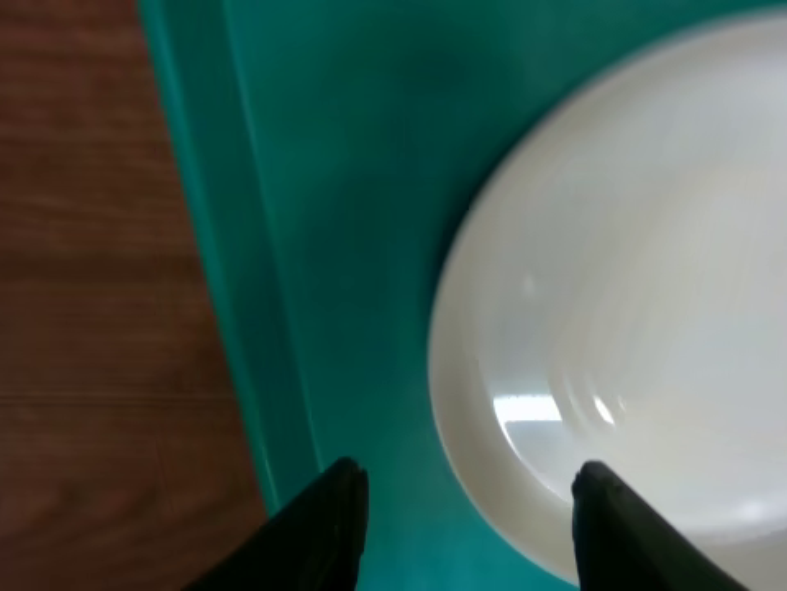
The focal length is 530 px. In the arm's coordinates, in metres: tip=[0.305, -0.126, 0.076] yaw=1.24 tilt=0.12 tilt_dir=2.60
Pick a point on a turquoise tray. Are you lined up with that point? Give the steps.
Turquoise tray: pixel (350, 105)
Going straight down, the gripper lands at: (462, 323)
Offset right in the picture ~ -0.032 m
Offset up in the picture ~ 0.064 m
Picture right, in the arm's axes = (cos(yaw), sin(yaw)) = (cos(1.24), sin(1.24)) = (0.325, 0.946)
Picture up, in the arm's axes = (-sin(yaw), cos(yaw)) = (-0.946, 0.325)
Move = offset right * picture right + offset up * picture up = -0.032 * (0.325, 0.946) + 0.064 * (-0.946, 0.325) = (-0.071, -0.009) m
New position = tip + move = (0.305, -0.126) + (-0.071, -0.009) = (0.234, -0.135) m
Distance to move = sqrt((-0.071)**2 + (-0.009)**2) = 0.072 m
Lined up (within 0.02 m)? 0.072 >= 0.02, so no
